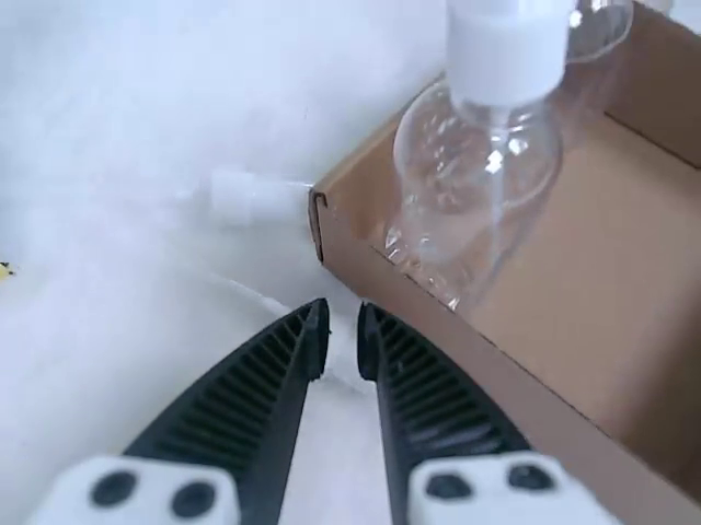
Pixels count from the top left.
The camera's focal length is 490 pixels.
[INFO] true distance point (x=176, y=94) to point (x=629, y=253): 231 mm
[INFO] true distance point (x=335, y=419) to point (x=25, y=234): 154 mm
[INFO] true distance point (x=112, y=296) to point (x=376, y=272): 110 mm
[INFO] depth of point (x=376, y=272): 172 mm
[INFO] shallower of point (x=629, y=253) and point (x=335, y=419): point (x=335, y=419)
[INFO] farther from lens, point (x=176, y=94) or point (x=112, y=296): point (x=176, y=94)
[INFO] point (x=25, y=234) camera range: 212 mm
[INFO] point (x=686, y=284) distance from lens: 213 mm
